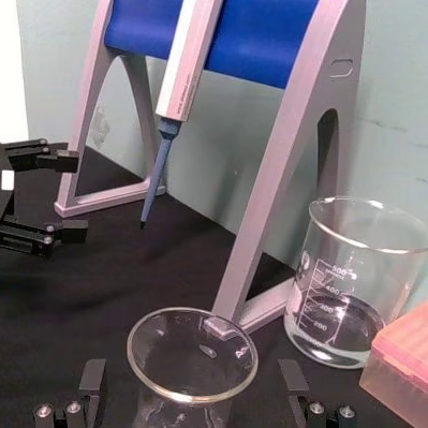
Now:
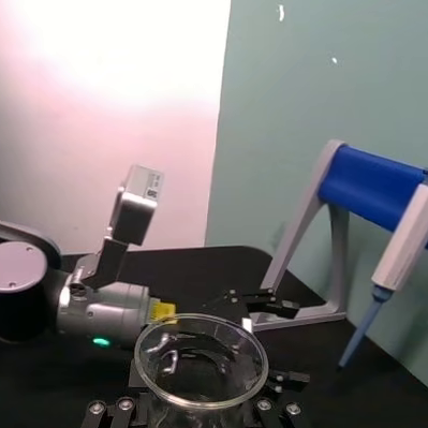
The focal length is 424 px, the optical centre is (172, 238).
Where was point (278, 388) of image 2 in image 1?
[47, 239]
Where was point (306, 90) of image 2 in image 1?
out of view
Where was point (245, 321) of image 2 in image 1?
[4, 173]
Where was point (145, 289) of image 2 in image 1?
out of view
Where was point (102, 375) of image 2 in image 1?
out of view
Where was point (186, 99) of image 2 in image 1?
out of view
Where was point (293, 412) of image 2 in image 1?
on the gripper
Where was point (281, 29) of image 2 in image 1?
out of view
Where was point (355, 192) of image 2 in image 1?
[138, 28]
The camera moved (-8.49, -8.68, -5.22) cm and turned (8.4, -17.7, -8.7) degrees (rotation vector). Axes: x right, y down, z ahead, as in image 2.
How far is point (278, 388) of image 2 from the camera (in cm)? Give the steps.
In image 1: (47, 239)
Lens distortion: small
Corrected for the turn = (47, 239) rotated by (-8.4, 17.7, 8.7) degrees = (177, 292)
Disparity in x = 177 - 278 = -101 px
Pixels from centre = 177 - 172 = 5 px
Depth = (focal length · move right - pixels from centre · move ahead) / disparity = (424 · (-8.49) - 5 · (-5.22)) / (-101) = (-3599.76 - (-26.1)) / (-101) = -3573.66 / (-101) = 35.4 cm
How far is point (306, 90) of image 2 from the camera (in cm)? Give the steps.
In image 1: out of view, so can't triangulate
Depth by eye ≈ 72.3 cm
